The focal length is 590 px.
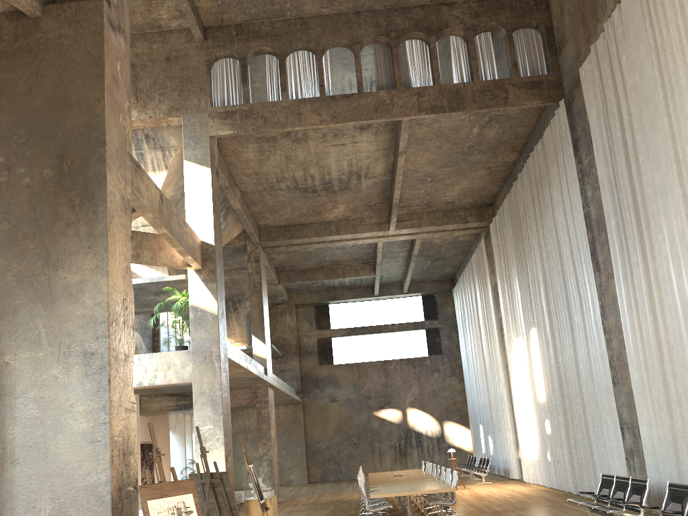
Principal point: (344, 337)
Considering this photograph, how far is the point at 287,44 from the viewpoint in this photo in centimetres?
1361

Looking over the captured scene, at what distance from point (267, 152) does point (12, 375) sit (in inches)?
444

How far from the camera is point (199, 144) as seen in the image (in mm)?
13259

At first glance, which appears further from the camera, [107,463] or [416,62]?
[416,62]

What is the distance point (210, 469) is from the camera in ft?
39.4

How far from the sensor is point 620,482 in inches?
388

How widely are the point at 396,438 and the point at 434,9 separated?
1938cm

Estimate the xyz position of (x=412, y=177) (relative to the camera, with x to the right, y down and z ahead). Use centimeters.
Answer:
(205, -479, 1759)

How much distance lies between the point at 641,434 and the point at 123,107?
31.9 ft

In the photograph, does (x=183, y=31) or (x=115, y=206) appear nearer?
(x=115, y=206)

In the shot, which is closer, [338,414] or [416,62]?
[416,62]

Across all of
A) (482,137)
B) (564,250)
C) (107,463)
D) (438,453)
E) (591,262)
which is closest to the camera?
(107,463)

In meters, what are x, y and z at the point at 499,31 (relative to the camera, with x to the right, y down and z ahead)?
(3.60, -7.08, 13.67)

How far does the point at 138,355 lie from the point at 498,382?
13.0 metres

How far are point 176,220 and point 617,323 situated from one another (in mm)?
8692

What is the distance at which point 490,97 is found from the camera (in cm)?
1319

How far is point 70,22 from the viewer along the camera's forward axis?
608 cm

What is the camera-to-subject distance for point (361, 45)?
13.6 metres

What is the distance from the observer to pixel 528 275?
1649cm

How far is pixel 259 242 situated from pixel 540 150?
32.4 feet

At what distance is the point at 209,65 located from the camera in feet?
45.0

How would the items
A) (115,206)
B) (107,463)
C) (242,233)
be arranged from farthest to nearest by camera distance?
(242,233), (115,206), (107,463)

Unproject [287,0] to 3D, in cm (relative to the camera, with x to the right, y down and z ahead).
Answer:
(-125, -754, 1319)
